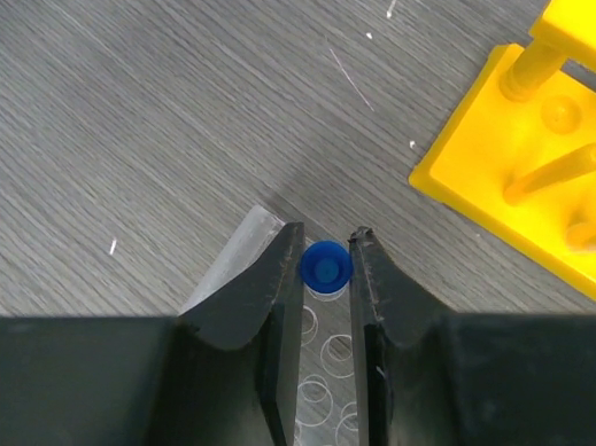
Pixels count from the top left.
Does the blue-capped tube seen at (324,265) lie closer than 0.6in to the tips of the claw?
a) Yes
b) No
b) No

